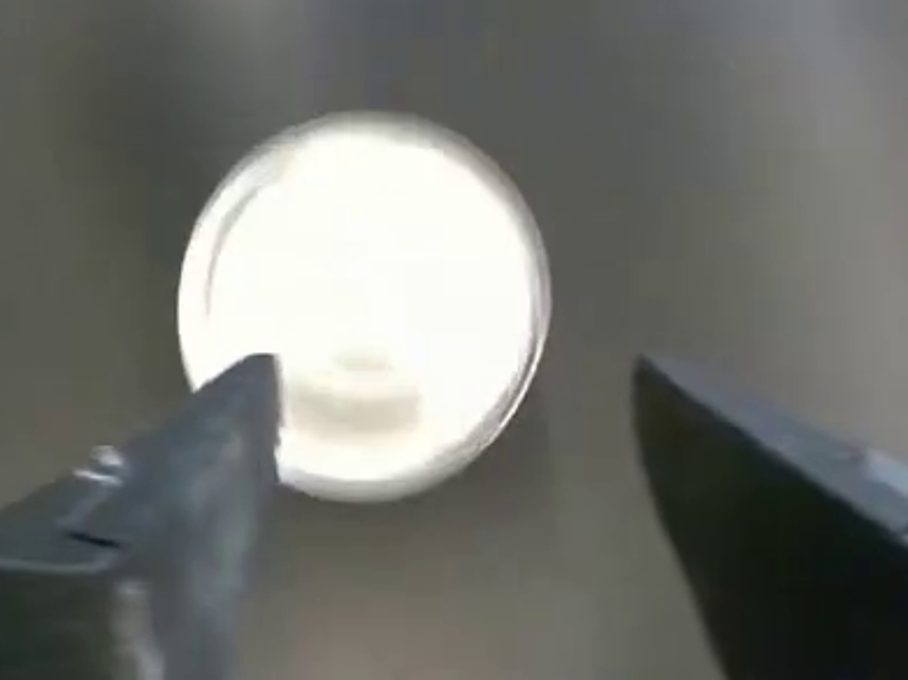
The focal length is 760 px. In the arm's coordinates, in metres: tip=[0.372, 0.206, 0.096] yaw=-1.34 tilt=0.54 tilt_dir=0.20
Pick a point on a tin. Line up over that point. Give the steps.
Tin: pixel (363, 305)
Where the gripper would land: (436, 403)
Error right in the picture ~ -0.020 m
Error up in the picture ~ 0.026 m
Picture right, in the arm's axes = (cos(yaw), sin(yaw)) = (cos(-1.34), sin(-1.34)) = (0.229, -0.973)
Picture up, in the arm's axes = (-sin(yaw), cos(yaw)) = (0.973, 0.229)
Move = error right * picture right + error up * picture up = -0.020 * (0.229, -0.973) + 0.026 * (0.973, 0.229) = (0.021, 0.025) m
Goal = tip + move = (0.372, 0.206) + (0.021, 0.025) = (0.393, 0.231) m
Length of the move = sqrt(0.021**2 + 0.025**2) = 0.033 m
Lined up before the move (within 0.02 m)? 0.033 >= 0.02, so no
